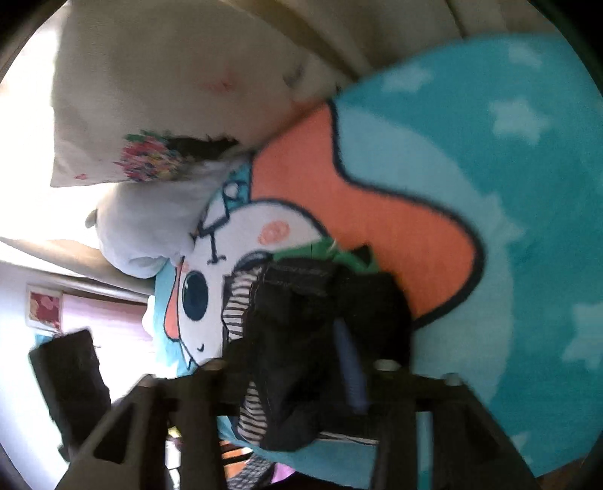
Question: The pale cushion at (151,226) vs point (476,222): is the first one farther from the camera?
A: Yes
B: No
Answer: A

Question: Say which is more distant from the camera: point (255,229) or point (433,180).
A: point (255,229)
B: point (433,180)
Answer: A

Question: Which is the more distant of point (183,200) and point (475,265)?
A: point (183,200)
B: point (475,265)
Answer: A

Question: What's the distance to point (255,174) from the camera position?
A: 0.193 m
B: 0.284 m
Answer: B

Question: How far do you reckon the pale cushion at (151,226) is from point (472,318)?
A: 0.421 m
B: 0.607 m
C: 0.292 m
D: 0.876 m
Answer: A

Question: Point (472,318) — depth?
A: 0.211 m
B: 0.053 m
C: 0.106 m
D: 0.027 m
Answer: C

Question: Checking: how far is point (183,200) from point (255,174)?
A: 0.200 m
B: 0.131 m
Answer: B

